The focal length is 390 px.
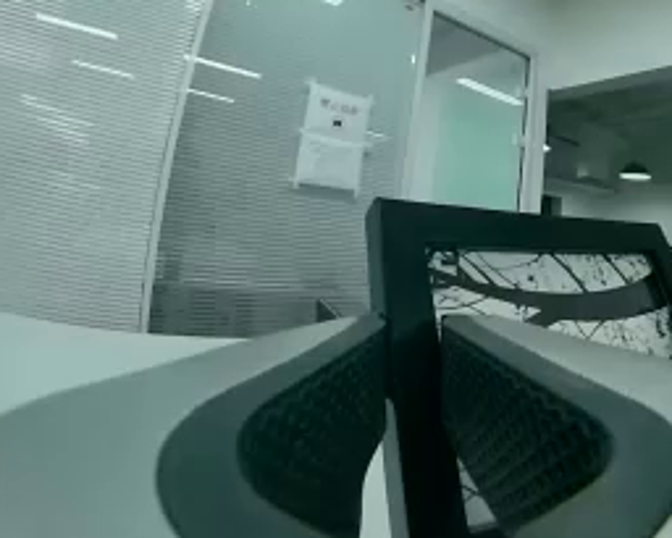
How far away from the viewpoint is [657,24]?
160.2cm

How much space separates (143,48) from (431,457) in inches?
72.63

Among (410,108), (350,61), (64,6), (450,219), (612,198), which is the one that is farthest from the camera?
(612,198)

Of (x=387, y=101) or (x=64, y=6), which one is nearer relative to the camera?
(x=64, y=6)

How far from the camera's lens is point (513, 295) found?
0.134 metres

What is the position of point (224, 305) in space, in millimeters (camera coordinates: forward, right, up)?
(1858, -497, -174)

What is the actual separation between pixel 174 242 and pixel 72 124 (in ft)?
2.098

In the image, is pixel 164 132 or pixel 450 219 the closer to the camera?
pixel 450 219

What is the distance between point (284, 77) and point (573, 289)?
183.9 cm

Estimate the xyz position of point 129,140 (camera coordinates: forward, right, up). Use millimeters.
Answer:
(1535, -868, 478)

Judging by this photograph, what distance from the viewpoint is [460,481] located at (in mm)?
117

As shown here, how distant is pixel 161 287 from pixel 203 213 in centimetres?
36.1

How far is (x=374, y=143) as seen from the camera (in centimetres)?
197.1

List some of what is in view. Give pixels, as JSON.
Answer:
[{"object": "glass wall", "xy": [38, 150]}]

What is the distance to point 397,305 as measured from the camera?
12.4cm

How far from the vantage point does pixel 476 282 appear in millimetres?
132

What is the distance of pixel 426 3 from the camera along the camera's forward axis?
1.890m

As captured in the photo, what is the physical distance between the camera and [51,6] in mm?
1259
